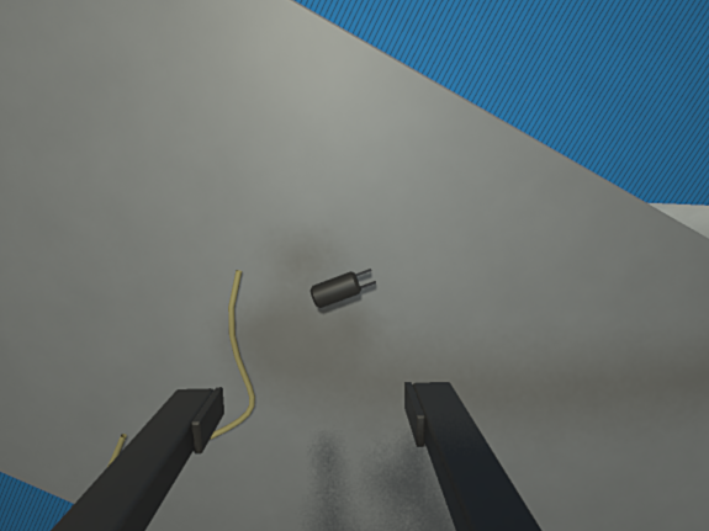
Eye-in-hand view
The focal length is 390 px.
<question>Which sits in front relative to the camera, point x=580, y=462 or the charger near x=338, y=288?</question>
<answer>The charger near x=338, y=288.</answer>
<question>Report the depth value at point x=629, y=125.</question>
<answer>108.3 cm.</answer>
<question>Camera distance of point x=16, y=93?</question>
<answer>34.6 cm.</answer>
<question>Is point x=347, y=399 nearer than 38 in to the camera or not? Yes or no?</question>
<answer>Yes.</answer>
